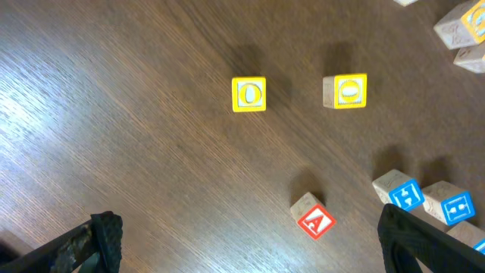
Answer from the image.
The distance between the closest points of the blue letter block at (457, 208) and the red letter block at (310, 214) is 11.0 cm.
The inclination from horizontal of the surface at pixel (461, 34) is 90°.
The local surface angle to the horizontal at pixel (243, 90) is 4°.
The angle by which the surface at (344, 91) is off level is 1°.
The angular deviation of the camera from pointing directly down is 11°.
